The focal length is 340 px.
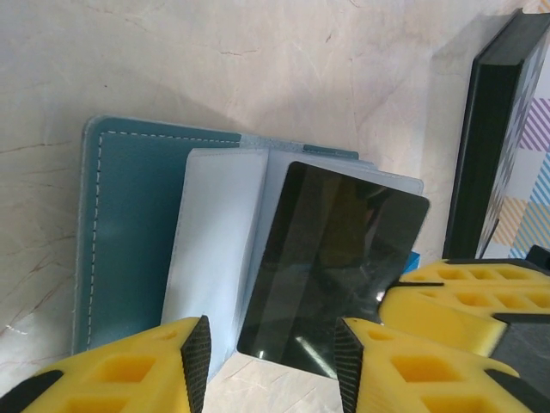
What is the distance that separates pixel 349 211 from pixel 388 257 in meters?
0.02

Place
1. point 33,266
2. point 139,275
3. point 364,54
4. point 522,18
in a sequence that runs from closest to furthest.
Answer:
point 33,266, point 139,275, point 364,54, point 522,18

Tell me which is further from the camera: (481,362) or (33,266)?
(33,266)

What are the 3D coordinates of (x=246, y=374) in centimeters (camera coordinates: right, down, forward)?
(-1.3, 9.2, 18.6)

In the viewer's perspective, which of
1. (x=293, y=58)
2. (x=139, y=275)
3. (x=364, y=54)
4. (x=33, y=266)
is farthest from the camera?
(x=364, y=54)

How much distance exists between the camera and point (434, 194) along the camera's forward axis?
1.234 feet

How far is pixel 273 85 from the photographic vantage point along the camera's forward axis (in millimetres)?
135

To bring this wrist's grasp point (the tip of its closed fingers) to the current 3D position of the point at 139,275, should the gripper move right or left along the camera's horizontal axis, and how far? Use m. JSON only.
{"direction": "left", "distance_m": 0.043}

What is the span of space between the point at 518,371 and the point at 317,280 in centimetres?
7.1

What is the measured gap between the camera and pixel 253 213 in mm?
138

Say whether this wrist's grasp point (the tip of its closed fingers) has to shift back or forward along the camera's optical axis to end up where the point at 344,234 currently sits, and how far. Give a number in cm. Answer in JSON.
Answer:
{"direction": "forward", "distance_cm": 3.4}

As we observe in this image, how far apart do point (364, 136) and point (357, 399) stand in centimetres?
16.3

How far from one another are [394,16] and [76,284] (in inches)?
8.14

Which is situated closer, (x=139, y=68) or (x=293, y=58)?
(x=139, y=68)

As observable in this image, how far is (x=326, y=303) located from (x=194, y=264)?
0.06 meters

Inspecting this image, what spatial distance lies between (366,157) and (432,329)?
0.12 metres

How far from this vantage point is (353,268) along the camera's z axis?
0.13 m

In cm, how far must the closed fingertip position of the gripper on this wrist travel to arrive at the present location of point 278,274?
4.1

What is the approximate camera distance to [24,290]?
88 mm

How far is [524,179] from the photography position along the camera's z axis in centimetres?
59.0

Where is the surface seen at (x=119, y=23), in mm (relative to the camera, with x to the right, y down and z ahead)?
(-39, -47, 86)

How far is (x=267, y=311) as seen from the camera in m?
0.14

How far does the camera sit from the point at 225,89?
0.386 ft

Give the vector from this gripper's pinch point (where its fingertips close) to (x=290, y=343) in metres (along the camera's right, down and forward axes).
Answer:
(0.008, 0.022, 0.048)

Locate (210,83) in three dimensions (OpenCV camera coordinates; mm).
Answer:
(-20, -41, 113)

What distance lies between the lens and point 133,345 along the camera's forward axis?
0.07 metres

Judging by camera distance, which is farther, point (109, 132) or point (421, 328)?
point (421, 328)
